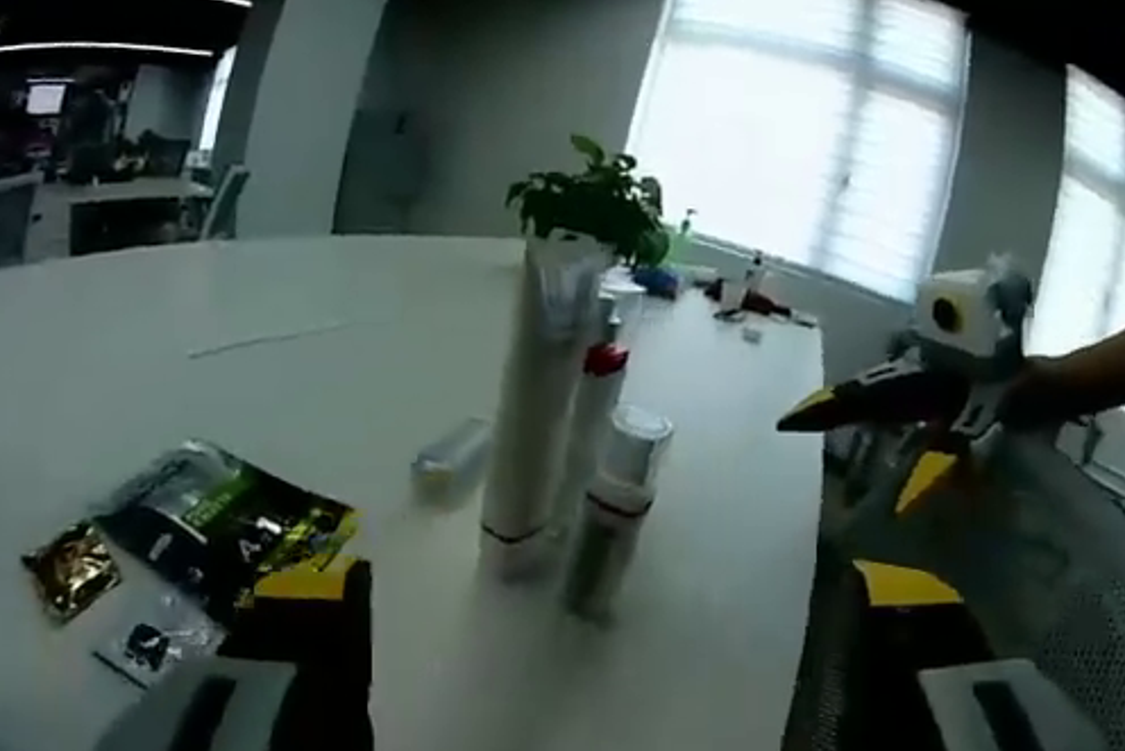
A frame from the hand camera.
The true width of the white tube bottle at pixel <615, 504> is 28 millimetres.
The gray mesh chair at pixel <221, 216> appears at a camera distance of 1344 millimetres.
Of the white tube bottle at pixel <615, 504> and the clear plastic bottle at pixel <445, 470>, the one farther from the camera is the clear plastic bottle.
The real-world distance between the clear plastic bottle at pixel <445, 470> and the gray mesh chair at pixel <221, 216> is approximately 1837 millimetres.
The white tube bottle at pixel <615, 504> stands 121 millimetres high.
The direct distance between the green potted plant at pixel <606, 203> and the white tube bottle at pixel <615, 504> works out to 927 millimetres.
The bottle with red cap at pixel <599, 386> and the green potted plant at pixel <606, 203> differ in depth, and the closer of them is the bottle with red cap.
